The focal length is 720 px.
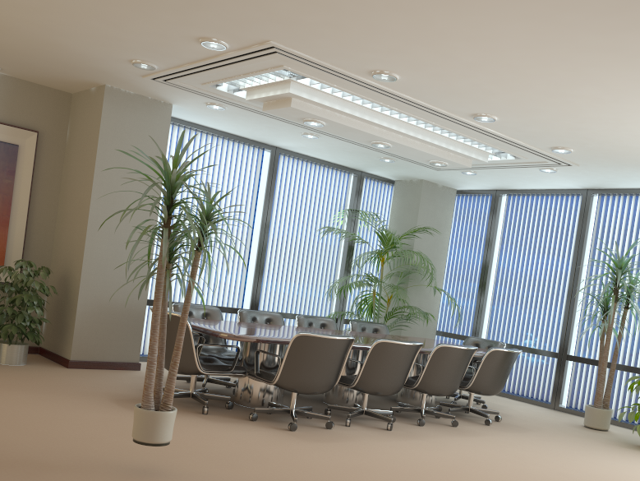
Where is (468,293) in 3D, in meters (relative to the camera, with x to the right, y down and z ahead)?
(2.34, 0.83, 11.33)

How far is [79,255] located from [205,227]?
4.02 metres

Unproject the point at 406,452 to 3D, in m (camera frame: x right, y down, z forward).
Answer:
(0.71, 1.74, 5.80)

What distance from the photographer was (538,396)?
10075mm

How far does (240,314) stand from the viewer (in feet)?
27.0

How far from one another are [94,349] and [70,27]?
11.3 ft

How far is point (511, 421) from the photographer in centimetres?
819

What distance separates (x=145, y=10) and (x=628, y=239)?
678 cm

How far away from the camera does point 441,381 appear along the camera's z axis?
7.14 metres

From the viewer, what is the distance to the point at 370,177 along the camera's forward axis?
36.9 ft

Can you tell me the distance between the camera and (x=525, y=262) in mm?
10559

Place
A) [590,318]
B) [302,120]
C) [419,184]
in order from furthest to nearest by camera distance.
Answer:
1. [419,184]
2. [590,318]
3. [302,120]

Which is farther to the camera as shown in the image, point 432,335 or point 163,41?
point 432,335

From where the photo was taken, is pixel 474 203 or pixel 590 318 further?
pixel 474 203

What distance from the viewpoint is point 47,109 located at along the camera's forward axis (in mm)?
8454

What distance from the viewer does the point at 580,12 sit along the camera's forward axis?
14.1 ft

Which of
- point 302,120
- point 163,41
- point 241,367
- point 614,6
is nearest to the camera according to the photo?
point 614,6

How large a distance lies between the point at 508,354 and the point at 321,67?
369 cm

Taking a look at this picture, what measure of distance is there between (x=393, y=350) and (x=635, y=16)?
3445mm

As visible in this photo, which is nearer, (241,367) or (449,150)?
(241,367)

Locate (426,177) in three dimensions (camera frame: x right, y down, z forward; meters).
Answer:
(1.58, -0.93, 10.81)

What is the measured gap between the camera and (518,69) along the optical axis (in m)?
5.45

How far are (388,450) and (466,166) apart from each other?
3933 mm
